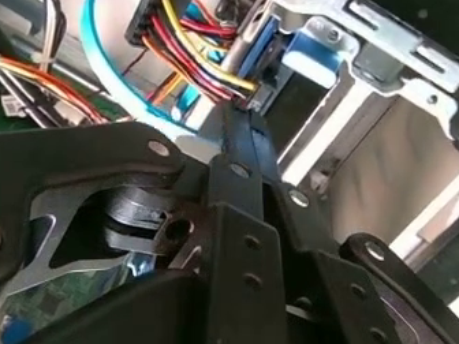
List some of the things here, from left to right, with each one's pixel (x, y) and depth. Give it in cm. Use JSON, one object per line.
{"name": "blue flat cable", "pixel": [190, 94], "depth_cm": 25.5}
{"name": "metal bracket", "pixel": [317, 51], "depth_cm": 15.8}
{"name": "metal bracket", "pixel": [343, 104], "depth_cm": 17.2}

